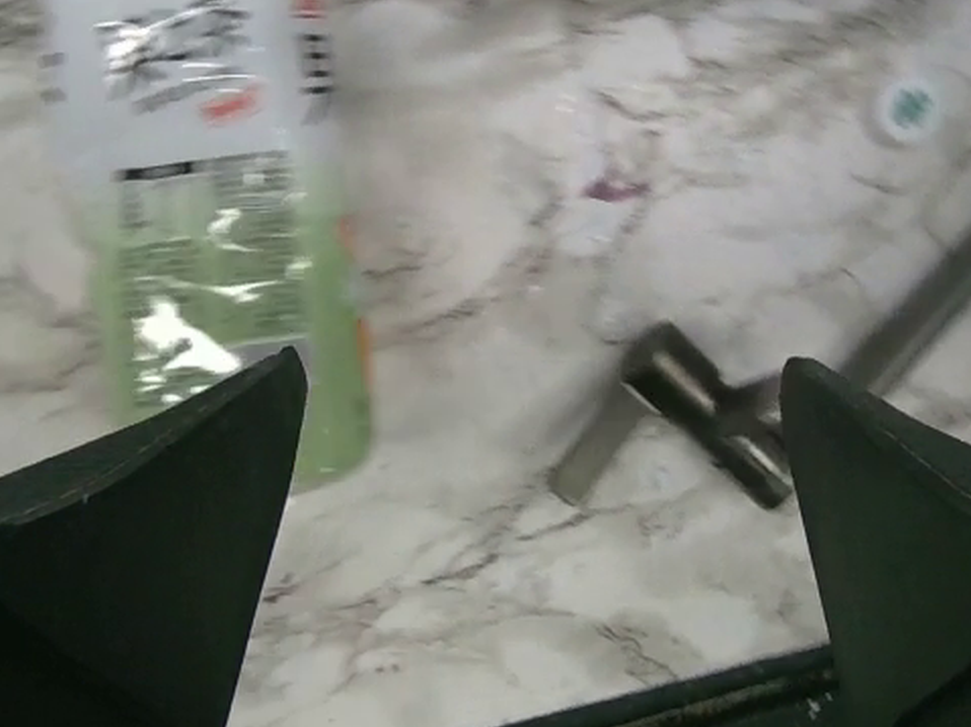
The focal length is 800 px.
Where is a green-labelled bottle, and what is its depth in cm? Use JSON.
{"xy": [207, 183], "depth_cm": 22.4}
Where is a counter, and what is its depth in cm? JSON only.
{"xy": [511, 244], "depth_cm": 31.3}
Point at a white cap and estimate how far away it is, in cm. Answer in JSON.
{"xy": [909, 106], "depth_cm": 33.7}
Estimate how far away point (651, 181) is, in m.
0.32
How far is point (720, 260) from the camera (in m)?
0.33
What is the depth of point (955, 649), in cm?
8.0
